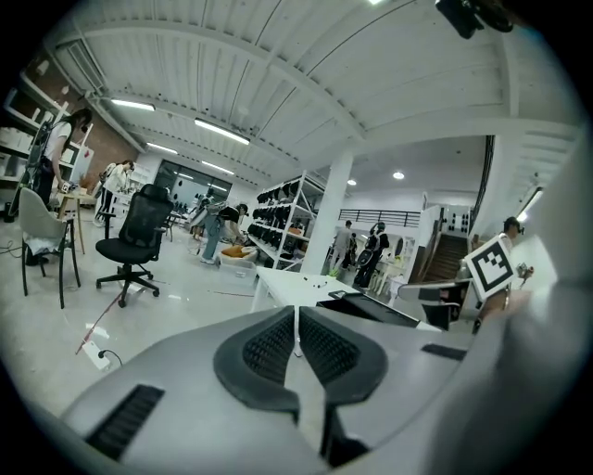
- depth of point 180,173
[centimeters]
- 428.9 cm
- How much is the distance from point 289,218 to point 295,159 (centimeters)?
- 230.7 cm
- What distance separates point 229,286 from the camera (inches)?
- 77.7 in
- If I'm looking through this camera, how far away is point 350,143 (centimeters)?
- 208.7 cm
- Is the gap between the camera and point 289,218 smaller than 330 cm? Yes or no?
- yes
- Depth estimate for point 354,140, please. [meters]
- 2.029 m
